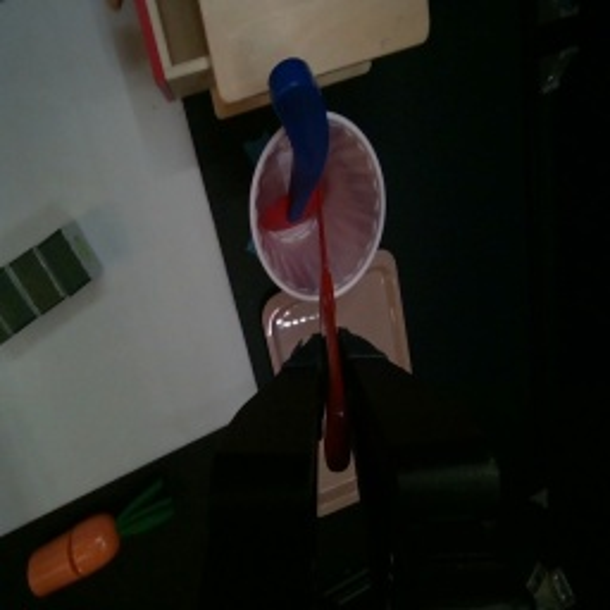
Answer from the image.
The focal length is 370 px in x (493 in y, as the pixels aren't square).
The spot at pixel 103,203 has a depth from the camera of 33 centimeters.
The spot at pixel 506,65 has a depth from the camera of 40 centimeters.
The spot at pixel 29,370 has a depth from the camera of 34 centimeters.
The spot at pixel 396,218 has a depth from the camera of 41 centimeters.
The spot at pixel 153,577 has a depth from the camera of 42 centimeters.
